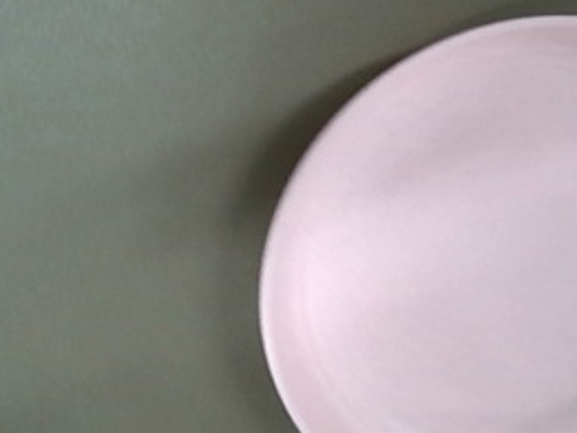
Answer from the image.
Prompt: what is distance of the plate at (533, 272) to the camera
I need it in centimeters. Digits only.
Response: 31.5

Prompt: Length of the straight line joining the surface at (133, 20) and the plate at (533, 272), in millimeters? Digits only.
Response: 169

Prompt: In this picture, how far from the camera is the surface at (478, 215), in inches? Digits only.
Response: 12.1

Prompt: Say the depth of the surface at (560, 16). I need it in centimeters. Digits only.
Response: 29.3

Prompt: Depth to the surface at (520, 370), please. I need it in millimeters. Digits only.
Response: 326

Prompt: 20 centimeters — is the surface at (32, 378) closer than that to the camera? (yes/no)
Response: no

